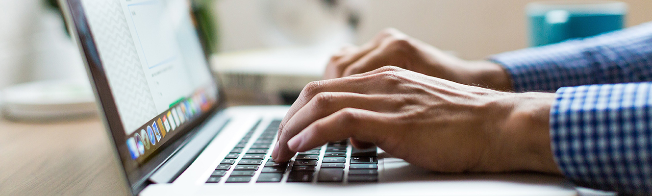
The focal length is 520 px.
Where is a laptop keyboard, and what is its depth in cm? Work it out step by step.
Location: (298, 166)
Endpoints: (221, 161), (377, 164)
Span in the image = √((377 - 221)² + (164 - 161)²) = 156 px
True span ≈ 10.5 cm
Distance from the camera = focal length × true span / span in the image = 520 × 10.5 / 156 = 35.0 cm
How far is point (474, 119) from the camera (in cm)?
34.1
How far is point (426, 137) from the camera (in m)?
0.331
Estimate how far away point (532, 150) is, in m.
0.326
